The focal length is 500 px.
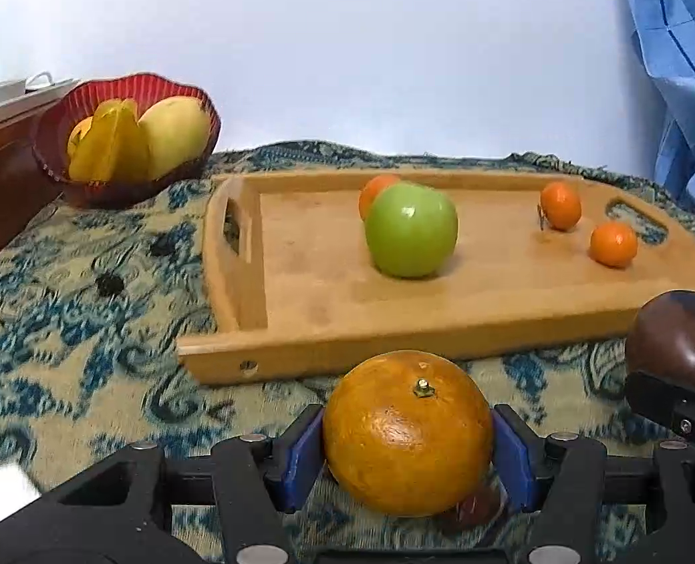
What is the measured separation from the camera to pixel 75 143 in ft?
1.58

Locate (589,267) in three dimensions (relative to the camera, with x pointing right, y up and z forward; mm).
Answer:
(181, 12, 346)

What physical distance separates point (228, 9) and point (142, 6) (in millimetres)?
137

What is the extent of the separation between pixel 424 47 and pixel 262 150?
1.036ft

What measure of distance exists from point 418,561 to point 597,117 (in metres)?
0.90

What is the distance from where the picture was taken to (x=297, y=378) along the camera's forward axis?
244 mm

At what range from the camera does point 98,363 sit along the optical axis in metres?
0.25

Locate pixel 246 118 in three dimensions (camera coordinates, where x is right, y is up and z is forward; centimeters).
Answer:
(-15.8, 24.9, 72.9)

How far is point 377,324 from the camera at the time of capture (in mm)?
240

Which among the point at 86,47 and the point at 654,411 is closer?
the point at 654,411

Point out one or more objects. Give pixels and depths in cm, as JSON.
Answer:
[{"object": "wooden tray", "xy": [314, 300], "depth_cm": 29.3}, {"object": "green apple", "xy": [411, 230], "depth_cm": 29.7}, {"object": "orange", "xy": [407, 432], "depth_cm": 12.6}]

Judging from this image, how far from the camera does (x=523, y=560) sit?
0.06m

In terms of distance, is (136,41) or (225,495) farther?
(136,41)

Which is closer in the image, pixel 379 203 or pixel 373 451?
pixel 373 451

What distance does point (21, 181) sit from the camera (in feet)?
1.59

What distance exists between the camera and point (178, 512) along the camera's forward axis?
6.89 inches

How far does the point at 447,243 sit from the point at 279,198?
189mm

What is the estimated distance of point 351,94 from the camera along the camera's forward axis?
72.9 cm
